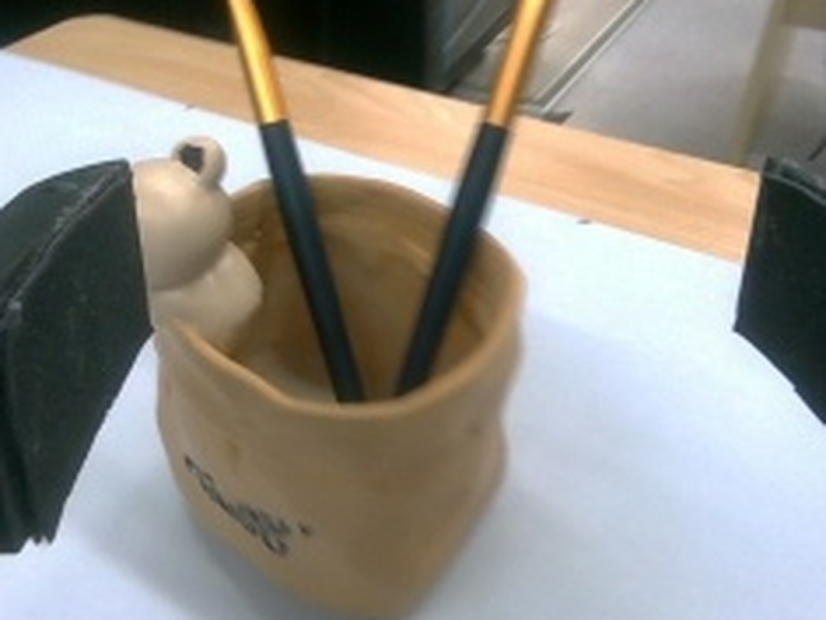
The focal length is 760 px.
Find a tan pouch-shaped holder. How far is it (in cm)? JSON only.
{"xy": [351, 488], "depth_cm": 14.0}
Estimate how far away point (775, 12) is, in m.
1.33
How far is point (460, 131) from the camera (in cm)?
39.2
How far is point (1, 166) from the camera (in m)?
0.34
